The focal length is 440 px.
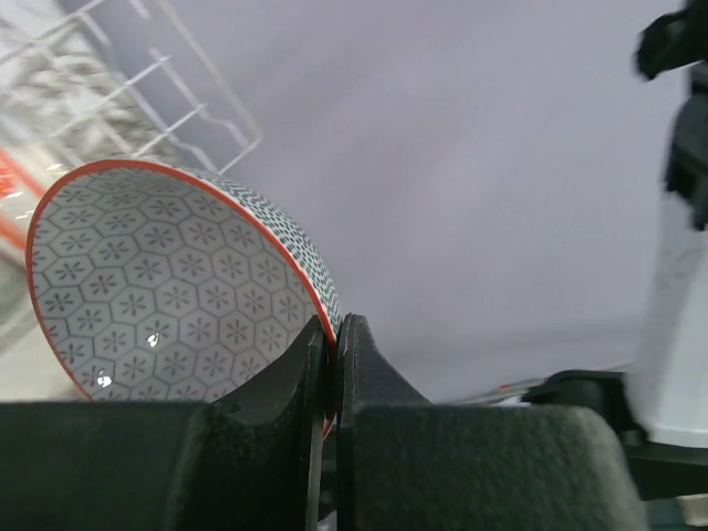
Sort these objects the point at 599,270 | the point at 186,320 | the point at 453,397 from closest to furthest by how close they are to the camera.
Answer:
1. the point at 186,320
2. the point at 599,270
3. the point at 453,397

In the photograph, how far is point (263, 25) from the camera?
0.516 m

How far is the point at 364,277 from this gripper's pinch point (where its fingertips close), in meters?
0.551

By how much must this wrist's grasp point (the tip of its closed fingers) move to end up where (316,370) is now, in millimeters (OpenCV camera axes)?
(-2, 3, -54)

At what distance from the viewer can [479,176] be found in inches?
21.92

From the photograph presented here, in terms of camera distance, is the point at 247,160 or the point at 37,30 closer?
the point at 37,30

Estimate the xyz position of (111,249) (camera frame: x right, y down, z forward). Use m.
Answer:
(-0.093, -0.008, 0.163)

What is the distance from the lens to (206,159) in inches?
24.89

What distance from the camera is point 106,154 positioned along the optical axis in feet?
1.656

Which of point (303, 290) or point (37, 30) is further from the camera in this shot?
point (37, 30)

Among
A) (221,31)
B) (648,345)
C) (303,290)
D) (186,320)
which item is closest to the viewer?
(303,290)

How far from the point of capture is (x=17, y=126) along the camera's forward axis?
0.427m

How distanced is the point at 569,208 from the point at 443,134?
0.622 ft

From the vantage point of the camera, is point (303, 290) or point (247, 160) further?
point (247, 160)

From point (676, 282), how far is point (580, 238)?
33.0cm

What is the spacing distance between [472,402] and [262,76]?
646mm

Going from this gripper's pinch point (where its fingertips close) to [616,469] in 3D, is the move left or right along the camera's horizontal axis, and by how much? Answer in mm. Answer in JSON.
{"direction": "right", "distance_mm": 27}

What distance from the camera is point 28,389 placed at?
14.29 inches

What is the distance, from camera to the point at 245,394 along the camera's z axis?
8.2cm

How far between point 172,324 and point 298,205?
18.97 inches

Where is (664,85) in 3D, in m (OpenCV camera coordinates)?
(0.321, -0.195, 0.449)

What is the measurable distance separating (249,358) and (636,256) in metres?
0.576

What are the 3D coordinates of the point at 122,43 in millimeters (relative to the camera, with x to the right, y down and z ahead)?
(-306, -295, 555)

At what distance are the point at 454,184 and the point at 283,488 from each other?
0.548m

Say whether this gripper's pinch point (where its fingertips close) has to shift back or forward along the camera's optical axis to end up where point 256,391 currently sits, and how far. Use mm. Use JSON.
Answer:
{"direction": "back", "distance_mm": 66}

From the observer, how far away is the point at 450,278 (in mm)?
663

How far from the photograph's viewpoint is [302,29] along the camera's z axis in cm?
50.7
